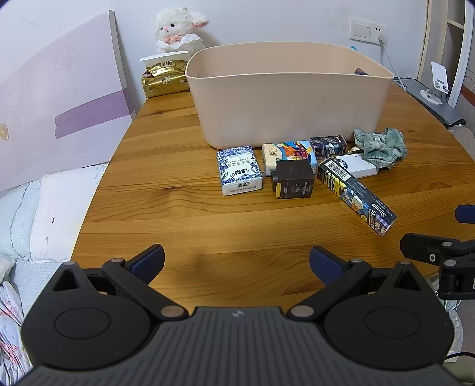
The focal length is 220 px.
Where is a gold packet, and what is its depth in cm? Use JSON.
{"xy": [164, 78], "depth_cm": 47.0}
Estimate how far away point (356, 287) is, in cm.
7.5
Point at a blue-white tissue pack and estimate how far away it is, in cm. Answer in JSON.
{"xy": [240, 172], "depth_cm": 25.6}
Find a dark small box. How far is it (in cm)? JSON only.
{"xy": [292, 177], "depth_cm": 23.2}
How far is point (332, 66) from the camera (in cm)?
36.8
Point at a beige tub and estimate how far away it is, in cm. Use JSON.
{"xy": [256, 94], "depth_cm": 23.6}
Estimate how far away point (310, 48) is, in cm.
34.9
